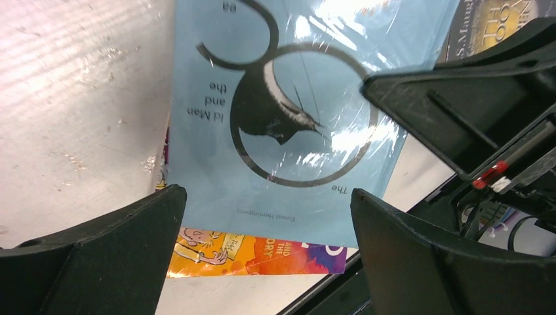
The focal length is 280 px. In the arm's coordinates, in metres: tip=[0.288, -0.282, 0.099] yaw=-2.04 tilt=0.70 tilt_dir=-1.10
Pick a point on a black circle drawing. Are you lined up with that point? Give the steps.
Black circle drawing: at (265, 114)
Going straight down, the gripper lands at: (239, 166)
Offset right in the picture ≈ 0.015 m
Offset up in the picture ≈ 0.035 m
Picture right, in the arm's axes = (cos(yaw), sin(yaw)) = (cos(-2.04), sin(-2.04)) = (-0.452, -0.892)
Picture up, in the arm's axes = (-sin(yaw), cos(yaw)) = (0.892, -0.452)
Move = offset right × picture right + offset up × picture up = 0.015 × (-0.452, -0.892) + 0.035 × (0.892, -0.452) = (0.024, -0.029) m
Target = tip + move = (0.288, -0.282) + (0.024, -0.029) = (0.312, -0.311) m
Distance to move = √(0.024² + (-0.029)²) = 0.038 m
Lined up (within 0.02 m)? 0.038 ≥ 0.02, so no
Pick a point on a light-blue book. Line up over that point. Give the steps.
Light-blue book: at (282, 141)
Going straight down, the gripper lands at: (239, 166)
Offset right in the picture ≈ 0.025 m
Offset up in the picture ≈ 0.017 m
Picture right, in the arm's axes = (cos(yaw), sin(yaw)) = (cos(-2.04), sin(-2.04)) = (-0.452, -0.892)
Picture up, in the arm's axes = (-sin(yaw), cos(yaw)) = (0.892, -0.452)
Move = offset right × picture right + offset up × picture up = 0.025 × (-0.452, -0.892) + 0.017 × (0.892, -0.452) = (0.004, -0.030) m
Target = tip + move = (0.288, -0.282) + (0.004, -0.030) = (0.292, -0.312) m
Distance to move = √(0.004² + (-0.030)²) = 0.030 m
Lined up before the move (within 0.02 m)? 0.030 ≥ 0.02, so no
